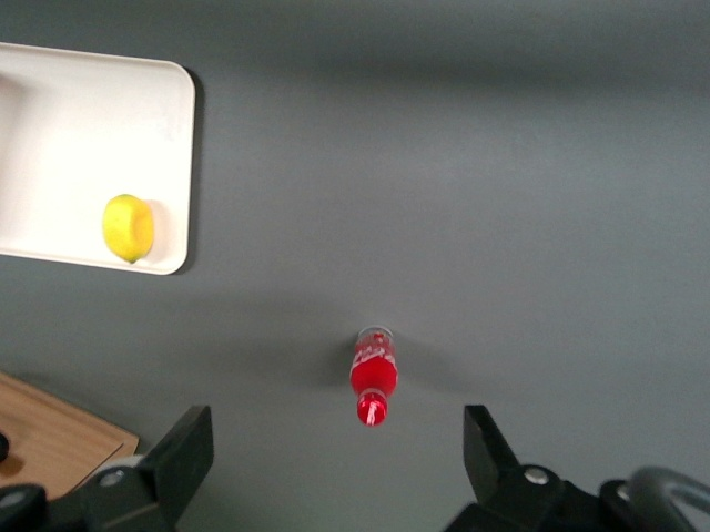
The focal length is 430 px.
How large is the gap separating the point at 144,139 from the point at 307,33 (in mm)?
246

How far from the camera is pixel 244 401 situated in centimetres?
59.4

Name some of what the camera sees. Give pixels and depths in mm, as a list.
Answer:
- bottle (374, 376): 432 mm
- tray (66, 122): 548 mm

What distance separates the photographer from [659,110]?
50.8cm

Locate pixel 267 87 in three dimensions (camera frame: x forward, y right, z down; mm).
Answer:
(528, -115, -223)

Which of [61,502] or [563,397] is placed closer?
[61,502]

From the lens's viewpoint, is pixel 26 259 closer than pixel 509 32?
No

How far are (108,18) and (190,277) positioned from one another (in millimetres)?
338

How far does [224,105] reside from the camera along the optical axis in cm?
53.4

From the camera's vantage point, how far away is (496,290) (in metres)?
0.551

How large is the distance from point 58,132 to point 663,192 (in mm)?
773

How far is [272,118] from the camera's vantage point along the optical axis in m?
0.533

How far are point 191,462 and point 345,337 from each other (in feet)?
1.478

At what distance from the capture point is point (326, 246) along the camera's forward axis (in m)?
0.554

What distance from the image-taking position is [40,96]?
0.545 meters

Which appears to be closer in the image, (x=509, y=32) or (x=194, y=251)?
(x=509, y=32)

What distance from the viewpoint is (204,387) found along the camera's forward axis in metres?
0.594

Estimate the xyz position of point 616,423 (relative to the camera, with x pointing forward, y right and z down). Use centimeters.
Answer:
(57.0, 34.5, 21.2)
